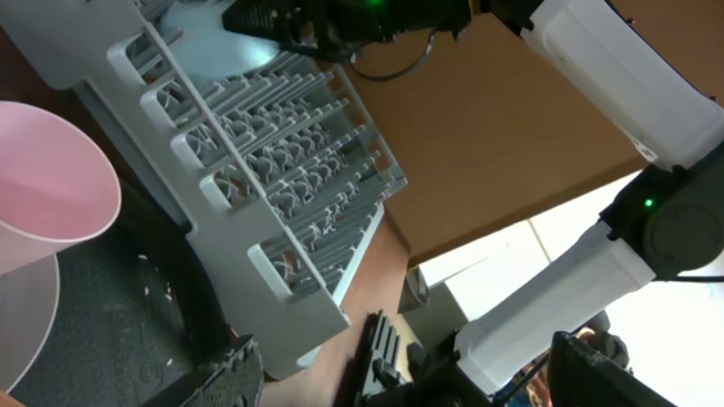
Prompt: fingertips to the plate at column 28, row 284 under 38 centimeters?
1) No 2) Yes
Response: 2)

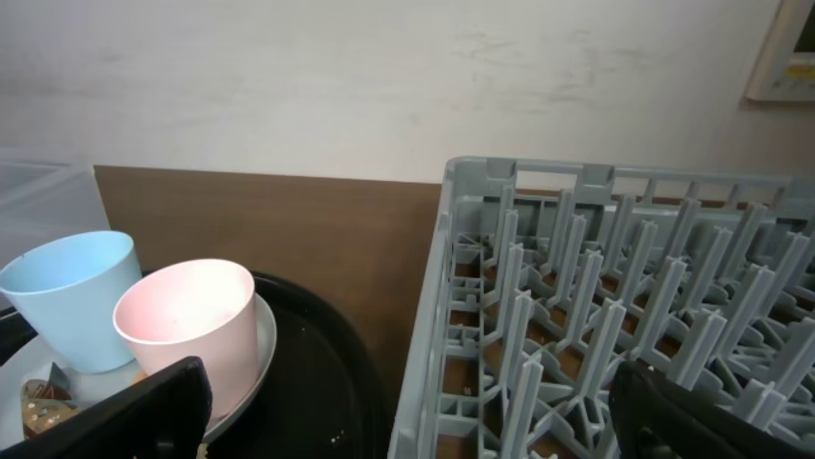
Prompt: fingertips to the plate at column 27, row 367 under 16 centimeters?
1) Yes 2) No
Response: 2)

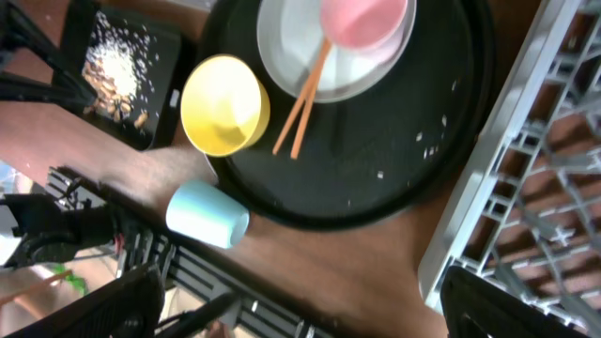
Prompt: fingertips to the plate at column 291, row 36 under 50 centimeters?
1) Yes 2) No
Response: 1)

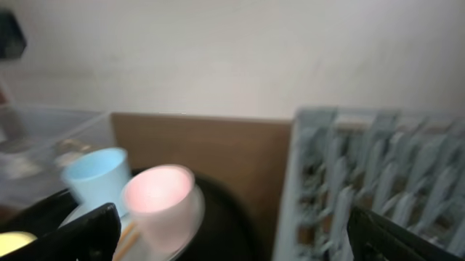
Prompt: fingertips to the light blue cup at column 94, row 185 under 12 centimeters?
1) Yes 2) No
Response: 2)

